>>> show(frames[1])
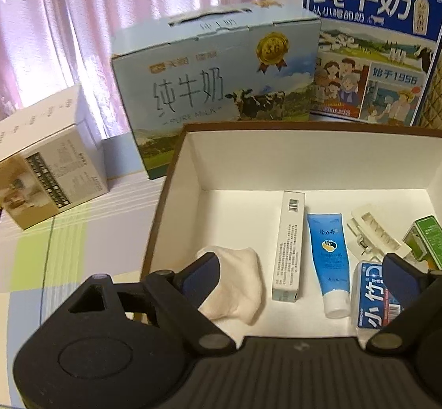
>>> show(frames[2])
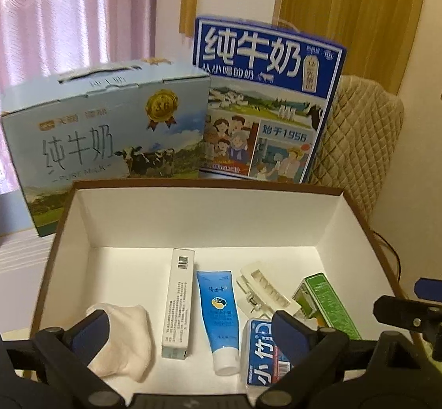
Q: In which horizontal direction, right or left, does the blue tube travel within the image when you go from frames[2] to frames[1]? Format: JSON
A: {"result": "right"}
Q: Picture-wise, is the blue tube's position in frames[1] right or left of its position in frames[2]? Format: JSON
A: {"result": "right"}
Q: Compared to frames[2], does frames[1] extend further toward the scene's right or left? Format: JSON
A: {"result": "left"}
